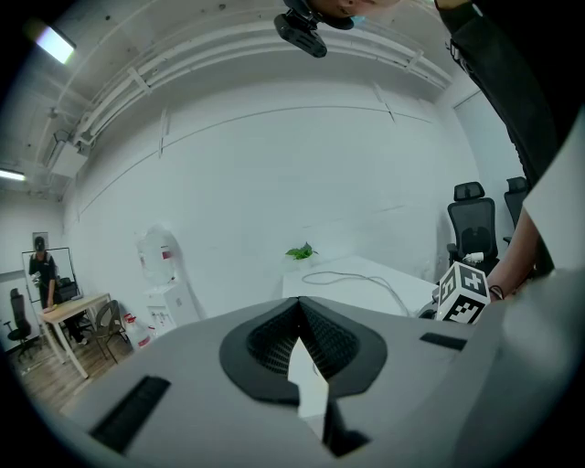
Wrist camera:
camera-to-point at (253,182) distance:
1.029 meters.
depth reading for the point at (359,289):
0.561 meters.
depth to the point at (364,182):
1.088 meters.
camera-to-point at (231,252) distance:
1.033 meters.
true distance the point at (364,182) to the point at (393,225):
0.484 meters.
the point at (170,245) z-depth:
0.949 meters.
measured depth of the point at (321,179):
1.063 meters.
